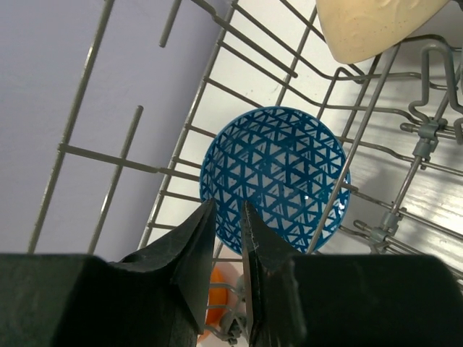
What is the separation between the fingertips and the blue-white patterned bowl at (x=275, y=158)?
a) 45.3 cm b) 10.5 cm c) 94.2 cm d) 21.8 cm
b) 10.5 cm

What about the tan bowl at (x=359, y=28), within 30 cm of the jaw tips?
a) No b) Yes
b) Yes

